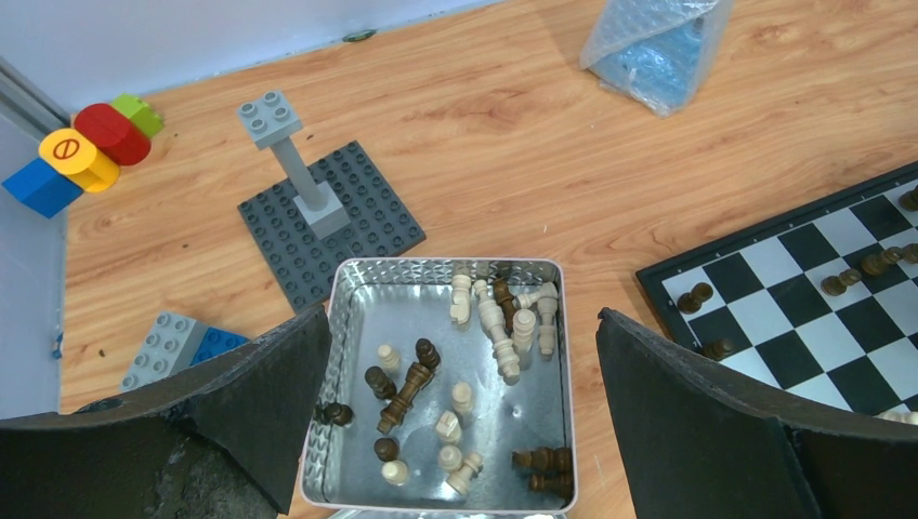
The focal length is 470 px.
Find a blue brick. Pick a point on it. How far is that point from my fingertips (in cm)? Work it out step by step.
Where the fingertips would meet: at (462, 318), depth ≈ 14.9 cm
Blue brick: at (39, 188), depth ≈ 41.6 cm
Forward = object depth - fingertip depth = 41.6 - 14.9 = 26.7 cm
Right of the fingertips ≈ -38.3 cm
Down from the fingertips ≈ -8.5 cm
Distance = √(forward² + right² + down²) = √(26.7² + (-38.3)² + (-8.5)²) = 47.5 cm
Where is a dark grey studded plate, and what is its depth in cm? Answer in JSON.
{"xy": [383, 231], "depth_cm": 41.2}
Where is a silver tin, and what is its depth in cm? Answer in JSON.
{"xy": [390, 292], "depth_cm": 39.4}
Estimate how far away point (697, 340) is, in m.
0.35
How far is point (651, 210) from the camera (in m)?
0.42
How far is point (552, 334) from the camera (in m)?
0.36
